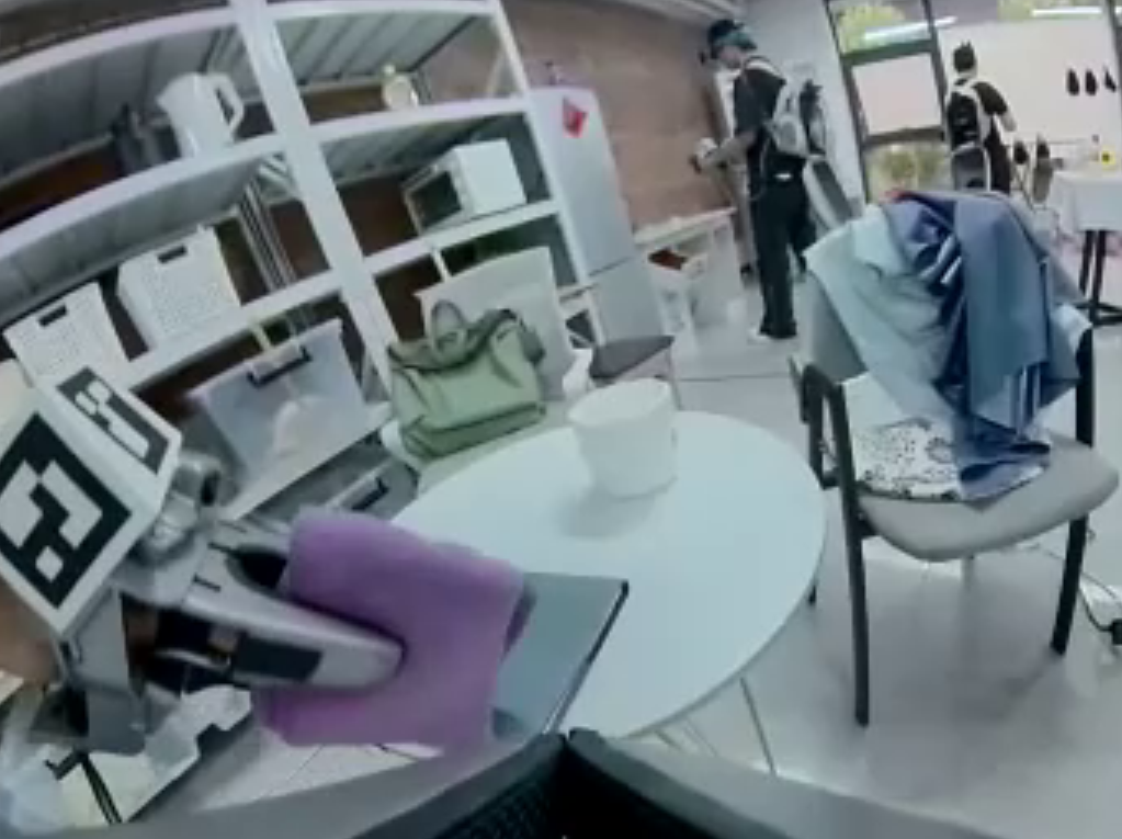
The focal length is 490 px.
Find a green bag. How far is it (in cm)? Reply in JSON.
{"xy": [465, 380], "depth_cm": 142.1}
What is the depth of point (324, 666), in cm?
19.6
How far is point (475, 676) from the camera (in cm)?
24.4
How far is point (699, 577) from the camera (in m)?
0.358
